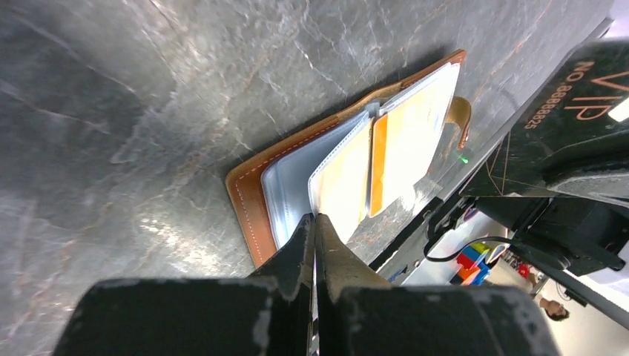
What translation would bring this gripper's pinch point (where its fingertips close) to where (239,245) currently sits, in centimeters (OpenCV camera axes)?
(-3.7, 1.4, 0.8)

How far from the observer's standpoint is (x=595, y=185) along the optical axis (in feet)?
0.334

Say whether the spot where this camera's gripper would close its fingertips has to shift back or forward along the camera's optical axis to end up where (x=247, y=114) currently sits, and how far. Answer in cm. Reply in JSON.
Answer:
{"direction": "back", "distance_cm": 3.1}

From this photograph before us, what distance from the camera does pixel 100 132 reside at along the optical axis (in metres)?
0.088

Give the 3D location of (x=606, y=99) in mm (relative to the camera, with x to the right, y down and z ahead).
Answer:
(64, -18, 71)

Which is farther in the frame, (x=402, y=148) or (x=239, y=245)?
(x=402, y=148)

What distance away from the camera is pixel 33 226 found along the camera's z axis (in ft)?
0.295

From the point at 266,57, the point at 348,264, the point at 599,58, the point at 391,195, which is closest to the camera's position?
the point at 599,58

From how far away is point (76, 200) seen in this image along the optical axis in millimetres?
94

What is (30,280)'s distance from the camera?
3.85 inches

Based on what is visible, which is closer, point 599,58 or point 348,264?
point 599,58

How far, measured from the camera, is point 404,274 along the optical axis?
0.417 m

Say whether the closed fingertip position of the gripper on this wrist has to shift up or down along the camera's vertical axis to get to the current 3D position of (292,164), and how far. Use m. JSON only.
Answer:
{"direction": "up", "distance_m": 0.025}

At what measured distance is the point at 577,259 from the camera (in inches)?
12.47

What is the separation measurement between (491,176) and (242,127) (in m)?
0.093

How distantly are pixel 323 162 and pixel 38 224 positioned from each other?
9.8cm

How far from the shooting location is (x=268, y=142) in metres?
0.133

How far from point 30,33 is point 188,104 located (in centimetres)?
3.9

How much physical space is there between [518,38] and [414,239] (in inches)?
8.64

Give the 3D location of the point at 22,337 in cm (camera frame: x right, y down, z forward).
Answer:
(-9.9, 5.2, 10.7)

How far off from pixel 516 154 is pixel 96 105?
0.402 feet

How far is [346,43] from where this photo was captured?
13.2cm

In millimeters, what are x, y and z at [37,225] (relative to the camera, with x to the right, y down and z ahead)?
(-80, 13, 90)

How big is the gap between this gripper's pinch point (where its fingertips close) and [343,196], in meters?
0.031

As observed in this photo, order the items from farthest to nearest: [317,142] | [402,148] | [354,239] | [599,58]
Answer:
[354,239] → [402,148] → [317,142] → [599,58]

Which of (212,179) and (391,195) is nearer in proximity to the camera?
(212,179)
